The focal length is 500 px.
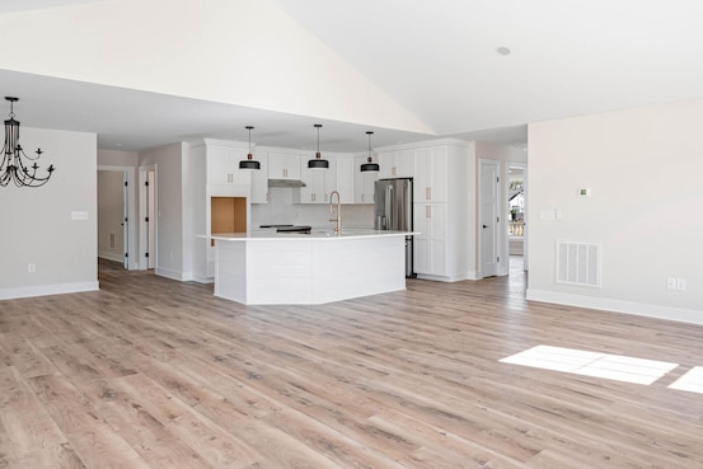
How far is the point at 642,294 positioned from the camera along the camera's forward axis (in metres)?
5.69

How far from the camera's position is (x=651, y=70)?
4.89m

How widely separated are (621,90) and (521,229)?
30.6ft

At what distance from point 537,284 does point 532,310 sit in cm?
83

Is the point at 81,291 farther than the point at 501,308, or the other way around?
the point at 81,291

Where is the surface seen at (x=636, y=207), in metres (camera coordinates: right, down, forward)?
(3.28, -0.31, 5.70)

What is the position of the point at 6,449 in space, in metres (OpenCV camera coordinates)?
(-1.73, 1.08, 2.59)

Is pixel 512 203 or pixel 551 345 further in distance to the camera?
pixel 512 203

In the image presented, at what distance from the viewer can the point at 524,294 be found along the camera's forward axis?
711 cm

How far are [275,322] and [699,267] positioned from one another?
14.9 feet

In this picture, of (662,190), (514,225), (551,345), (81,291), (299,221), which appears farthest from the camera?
(514,225)

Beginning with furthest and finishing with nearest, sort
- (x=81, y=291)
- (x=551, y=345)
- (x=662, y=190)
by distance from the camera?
(x=81, y=291)
(x=662, y=190)
(x=551, y=345)

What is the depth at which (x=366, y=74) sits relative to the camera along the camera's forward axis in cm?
652

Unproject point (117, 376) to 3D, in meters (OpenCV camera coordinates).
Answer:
(-1.69, 1.03, 3.70)

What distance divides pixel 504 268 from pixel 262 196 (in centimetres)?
468

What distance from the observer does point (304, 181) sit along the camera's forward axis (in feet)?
32.4

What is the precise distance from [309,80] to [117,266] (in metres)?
6.78

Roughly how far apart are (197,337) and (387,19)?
370 cm

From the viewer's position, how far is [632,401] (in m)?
3.15

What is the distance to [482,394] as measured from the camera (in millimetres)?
3273

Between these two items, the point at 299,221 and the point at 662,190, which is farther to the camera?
the point at 299,221

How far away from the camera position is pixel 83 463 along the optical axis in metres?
2.44

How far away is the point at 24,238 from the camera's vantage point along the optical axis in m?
7.27
